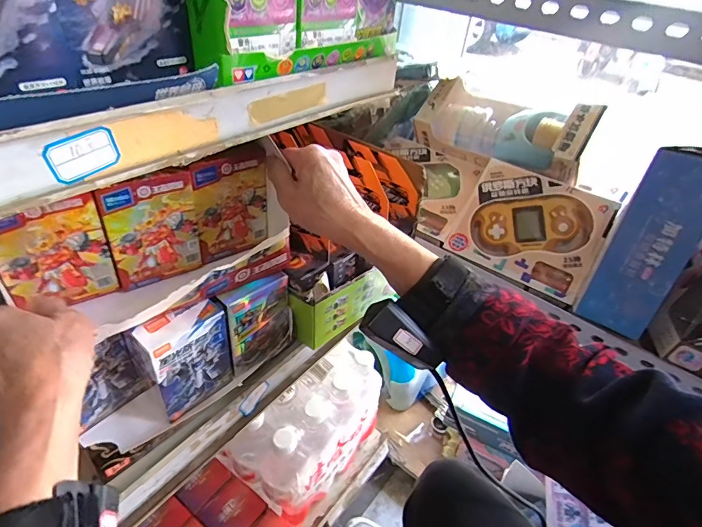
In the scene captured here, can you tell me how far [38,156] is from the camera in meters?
0.231

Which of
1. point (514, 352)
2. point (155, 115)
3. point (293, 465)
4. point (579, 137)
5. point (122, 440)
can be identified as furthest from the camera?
point (293, 465)

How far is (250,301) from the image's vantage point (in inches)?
15.97

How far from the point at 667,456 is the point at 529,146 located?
417mm

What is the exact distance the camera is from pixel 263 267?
15.91 inches

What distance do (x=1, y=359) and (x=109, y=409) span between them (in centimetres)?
17.0

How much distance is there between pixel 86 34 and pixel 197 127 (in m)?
0.082

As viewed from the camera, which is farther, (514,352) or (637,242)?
(637,242)

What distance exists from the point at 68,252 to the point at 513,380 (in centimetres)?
35.7

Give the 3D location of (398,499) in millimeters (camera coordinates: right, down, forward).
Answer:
(98, 489, 866)

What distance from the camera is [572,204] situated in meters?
0.539

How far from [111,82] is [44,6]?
57 mm

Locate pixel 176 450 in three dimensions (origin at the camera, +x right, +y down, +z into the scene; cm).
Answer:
(-15.8, 16.9, 37.9)

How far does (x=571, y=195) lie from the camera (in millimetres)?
539

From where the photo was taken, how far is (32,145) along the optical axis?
8.91 inches

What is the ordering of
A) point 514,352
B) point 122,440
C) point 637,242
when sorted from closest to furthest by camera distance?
1. point 514,352
2. point 122,440
3. point 637,242

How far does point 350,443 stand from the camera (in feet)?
2.348

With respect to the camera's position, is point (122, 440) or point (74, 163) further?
point (122, 440)

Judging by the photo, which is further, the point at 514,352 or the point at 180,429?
the point at 180,429

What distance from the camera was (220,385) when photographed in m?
0.428

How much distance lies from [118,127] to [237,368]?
0.270 m

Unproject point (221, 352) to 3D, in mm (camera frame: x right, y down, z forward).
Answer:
(-126, 86, 408)

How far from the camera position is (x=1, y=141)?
8.36 inches
